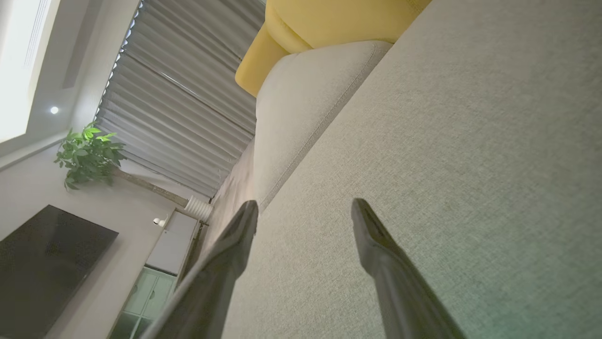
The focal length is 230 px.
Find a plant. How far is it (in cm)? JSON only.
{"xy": [91, 156], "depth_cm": 271.3}
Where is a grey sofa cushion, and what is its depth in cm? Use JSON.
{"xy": [325, 92], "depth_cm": 57.1}
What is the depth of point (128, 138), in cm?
350.2
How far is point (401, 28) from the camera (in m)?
0.48
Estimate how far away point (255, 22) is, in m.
3.04
